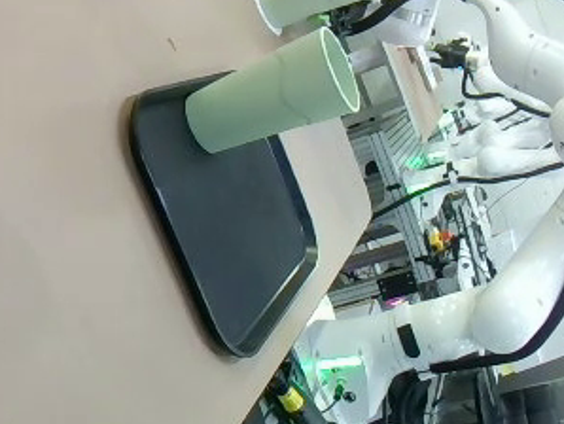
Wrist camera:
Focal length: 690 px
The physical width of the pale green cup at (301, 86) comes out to 6.9 cm.
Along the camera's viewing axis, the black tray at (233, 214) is 70.6 cm out.
